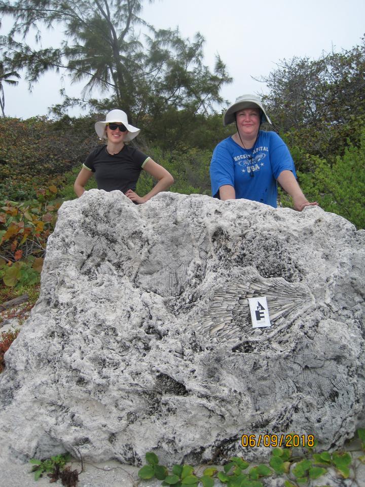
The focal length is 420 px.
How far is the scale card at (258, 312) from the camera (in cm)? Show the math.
Opposite edges: (256, 297), (262, 328)
Physical size: about 18.3 cm
Size in the image = sqrt((262 - 256)^2 + (328 - 297)^2) = 32 px
Depth = focal length * physical size / size in the image = 420 * 18.3 / 32 = 240.2 cm
